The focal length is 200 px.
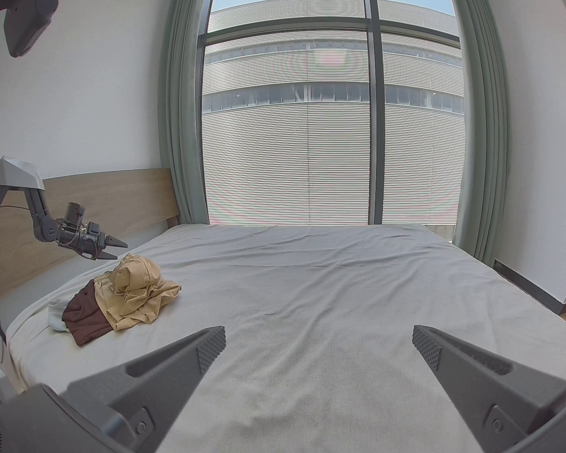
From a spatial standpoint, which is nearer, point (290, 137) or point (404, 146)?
point (404, 146)

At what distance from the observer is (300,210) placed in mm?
1621

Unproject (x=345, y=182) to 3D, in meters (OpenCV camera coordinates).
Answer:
(0.488, -0.348, 1.515)

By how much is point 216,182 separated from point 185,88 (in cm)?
79.6

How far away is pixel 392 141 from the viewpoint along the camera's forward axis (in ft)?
4.156

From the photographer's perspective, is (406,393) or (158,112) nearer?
(406,393)

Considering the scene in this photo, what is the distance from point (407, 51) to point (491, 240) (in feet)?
5.550

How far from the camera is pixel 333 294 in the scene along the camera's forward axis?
1.995ft

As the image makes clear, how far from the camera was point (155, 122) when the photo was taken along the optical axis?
1437mm

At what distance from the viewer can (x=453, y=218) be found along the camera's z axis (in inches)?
50.15

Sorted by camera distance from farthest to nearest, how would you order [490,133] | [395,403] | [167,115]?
1. [167,115]
2. [490,133]
3. [395,403]

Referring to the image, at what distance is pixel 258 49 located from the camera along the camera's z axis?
1.359 metres

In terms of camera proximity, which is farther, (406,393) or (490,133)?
(490,133)

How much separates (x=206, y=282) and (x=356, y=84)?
1672mm

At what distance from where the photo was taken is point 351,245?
1015mm

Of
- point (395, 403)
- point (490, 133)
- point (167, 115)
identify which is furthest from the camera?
point (167, 115)

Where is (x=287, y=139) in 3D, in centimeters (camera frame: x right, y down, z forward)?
(2.3, -68.0, 150.5)

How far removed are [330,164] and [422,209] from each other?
82.0cm

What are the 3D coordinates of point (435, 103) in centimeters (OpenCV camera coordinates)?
(113.4, -96.5, 111.4)

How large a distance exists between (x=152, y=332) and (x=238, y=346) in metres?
0.270

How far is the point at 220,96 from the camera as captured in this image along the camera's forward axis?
1.509 metres

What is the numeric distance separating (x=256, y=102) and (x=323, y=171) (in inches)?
30.95

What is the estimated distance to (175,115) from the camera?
139.3cm
